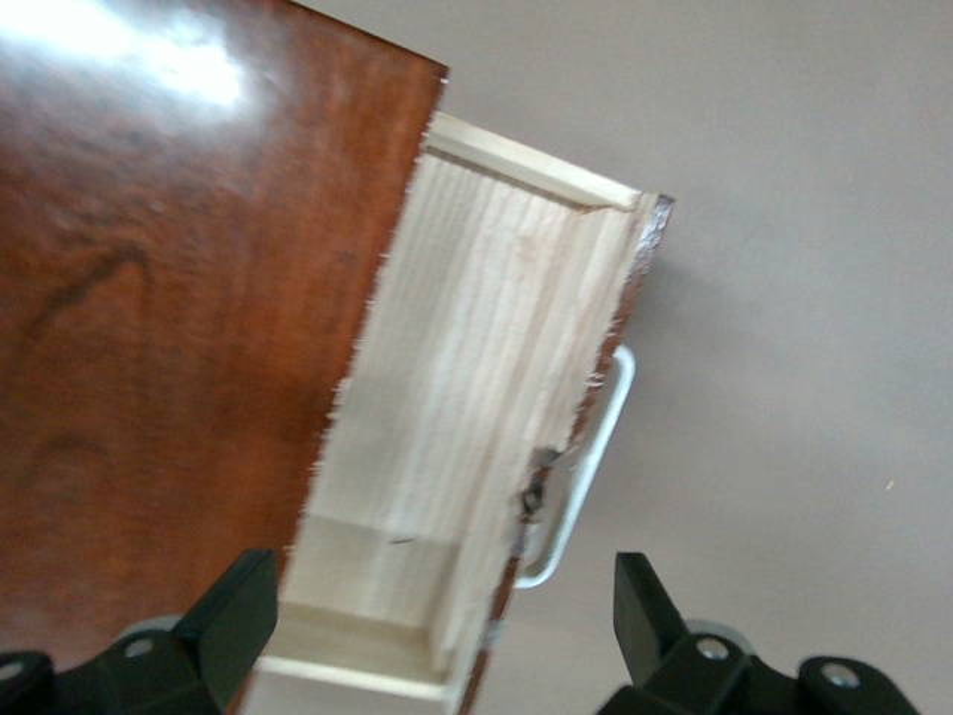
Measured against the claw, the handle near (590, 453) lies right.
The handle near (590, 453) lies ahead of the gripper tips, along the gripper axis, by 0.182 meters.
